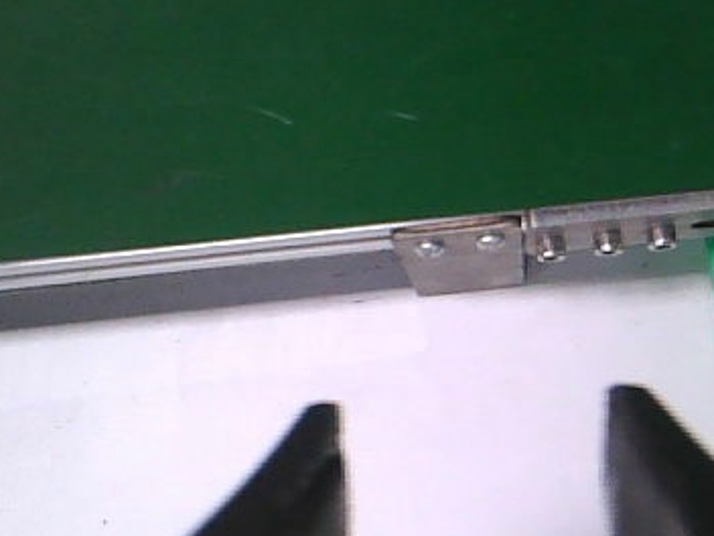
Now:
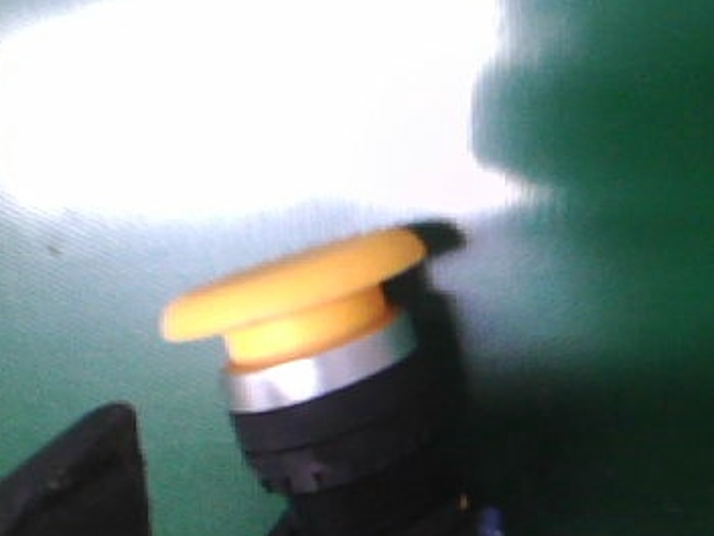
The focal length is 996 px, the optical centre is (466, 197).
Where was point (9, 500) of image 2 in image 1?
on the gripper
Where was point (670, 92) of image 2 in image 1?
out of view
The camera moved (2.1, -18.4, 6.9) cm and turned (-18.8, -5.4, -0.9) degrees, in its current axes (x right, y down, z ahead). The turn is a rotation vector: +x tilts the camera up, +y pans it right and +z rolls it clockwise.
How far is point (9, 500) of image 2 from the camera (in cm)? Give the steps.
Match in image 1: it moves with the camera, so can't triangulate
Estimated depth ≈ 9.0 cm
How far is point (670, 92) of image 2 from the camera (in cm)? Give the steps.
Match in image 1: out of view, so can't triangulate
Estimated depth ≈ 15.8 cm
